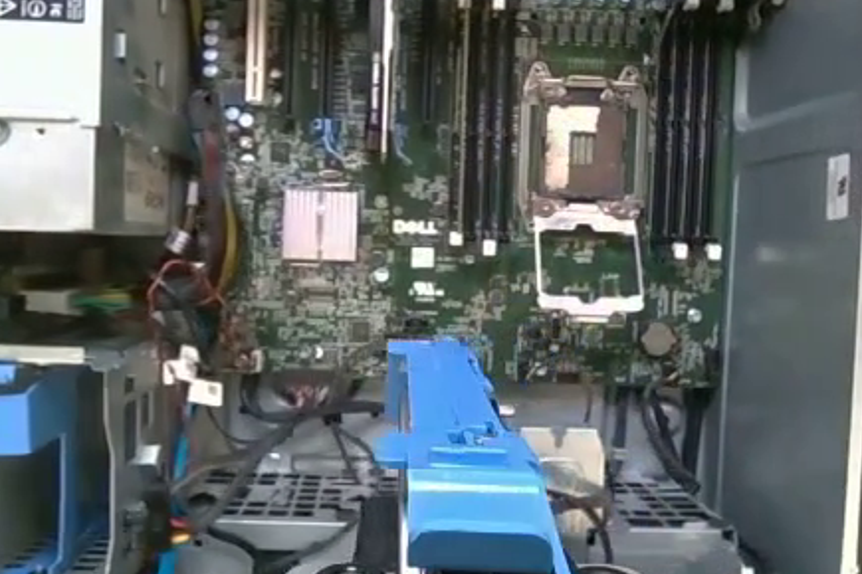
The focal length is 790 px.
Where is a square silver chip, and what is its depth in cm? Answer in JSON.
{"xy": [320, 218], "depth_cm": 46.9}
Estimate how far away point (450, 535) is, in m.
0.11
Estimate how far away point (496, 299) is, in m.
0.48
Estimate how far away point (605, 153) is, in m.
0.48
